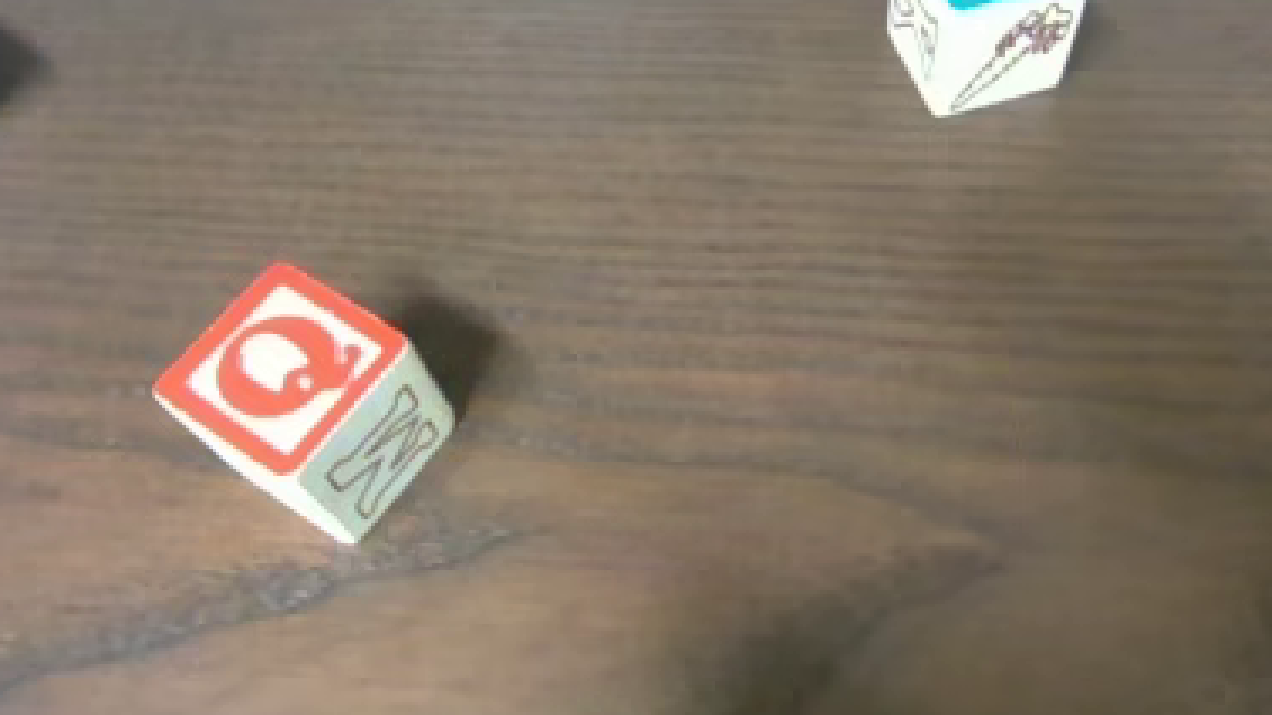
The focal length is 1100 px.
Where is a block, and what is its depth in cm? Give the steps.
Pixel: (301, 389)
Opposite edges: (221, 318), (407, 480)
Span in pixels = √((407 - 221)² + (480 - 318)²) = 247 px
Actual span ≈ 4.0 cm
Depth = focal length × actual span / span in pixels = 1100 × 4.0 / 247 = 17.8 cm
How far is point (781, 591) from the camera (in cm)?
18.8
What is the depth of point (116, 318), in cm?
21.1
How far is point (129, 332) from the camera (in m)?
0.210
